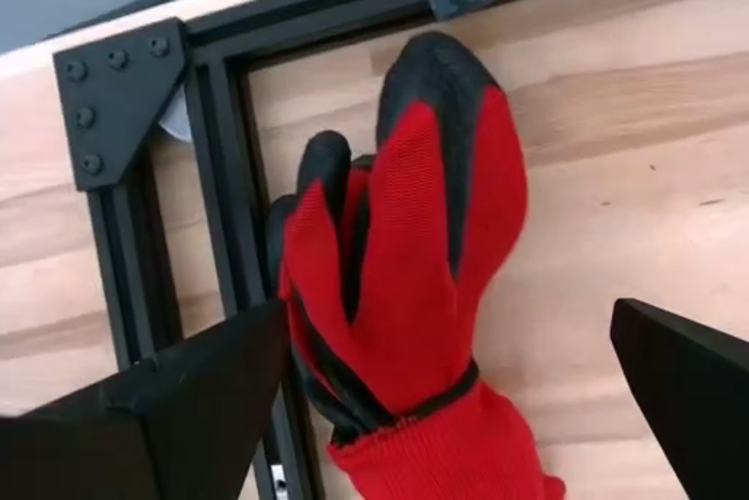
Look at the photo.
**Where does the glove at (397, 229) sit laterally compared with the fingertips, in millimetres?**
Should be 14mm to the left.

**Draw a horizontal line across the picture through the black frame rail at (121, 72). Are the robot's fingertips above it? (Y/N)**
N.

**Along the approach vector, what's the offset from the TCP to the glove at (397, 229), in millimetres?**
24mm along the approach axis.

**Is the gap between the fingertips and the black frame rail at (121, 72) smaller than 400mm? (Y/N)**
Y

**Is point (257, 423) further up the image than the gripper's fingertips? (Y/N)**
N.

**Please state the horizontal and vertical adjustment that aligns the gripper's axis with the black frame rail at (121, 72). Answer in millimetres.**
You'd move 132mm to the left and 55mm up.

